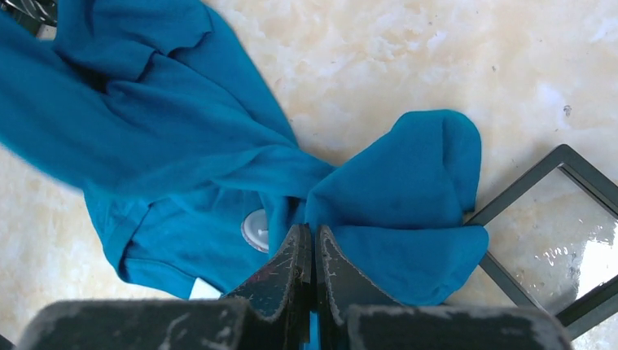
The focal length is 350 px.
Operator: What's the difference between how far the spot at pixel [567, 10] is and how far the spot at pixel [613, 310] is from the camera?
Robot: 3.6 cm.
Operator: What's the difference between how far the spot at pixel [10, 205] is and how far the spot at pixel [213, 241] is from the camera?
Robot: 13.7 cm.
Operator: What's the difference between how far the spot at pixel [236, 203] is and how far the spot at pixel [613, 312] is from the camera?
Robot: 11.1 cm.
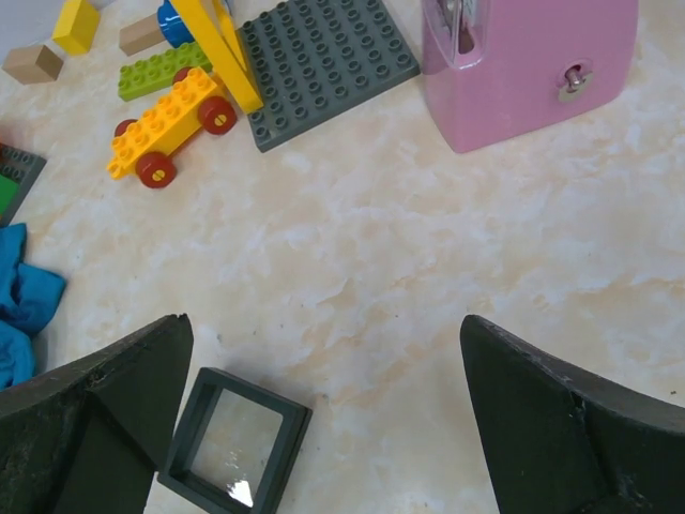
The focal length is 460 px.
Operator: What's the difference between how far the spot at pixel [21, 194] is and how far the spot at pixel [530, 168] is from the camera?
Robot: 13.6 cm.
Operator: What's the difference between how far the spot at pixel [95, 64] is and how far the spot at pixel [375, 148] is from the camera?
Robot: 13.7 cm.
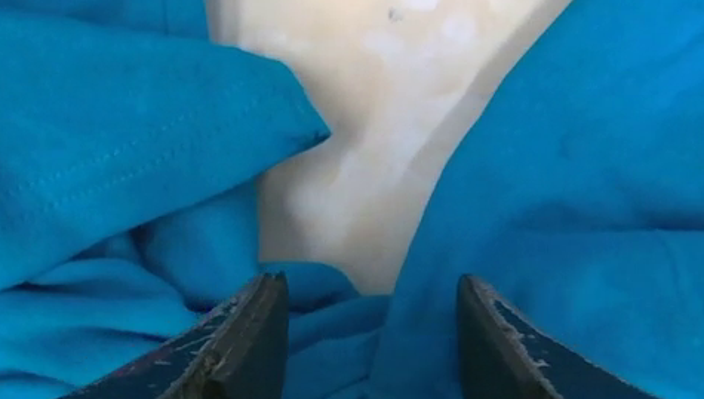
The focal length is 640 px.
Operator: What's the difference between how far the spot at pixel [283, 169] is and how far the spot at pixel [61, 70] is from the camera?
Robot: 3.1 cm.
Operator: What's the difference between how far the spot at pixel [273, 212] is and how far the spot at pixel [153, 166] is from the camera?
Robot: 2.5 cm.
